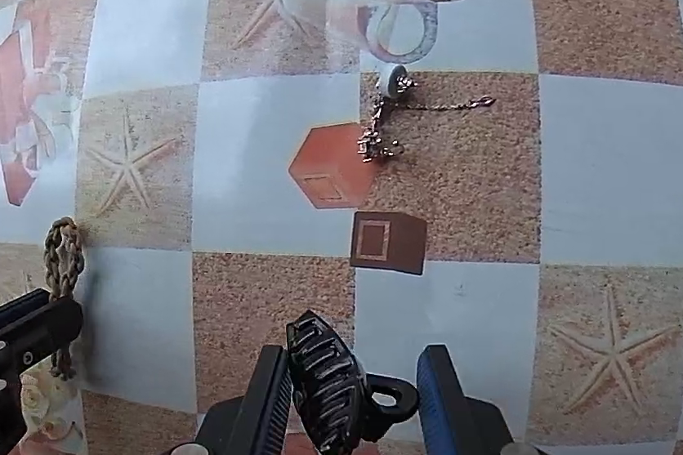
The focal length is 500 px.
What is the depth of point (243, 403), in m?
0.095
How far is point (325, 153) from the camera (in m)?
0.182
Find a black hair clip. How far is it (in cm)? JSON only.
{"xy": [334, 395], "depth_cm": 11.5}
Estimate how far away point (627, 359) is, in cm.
16.0
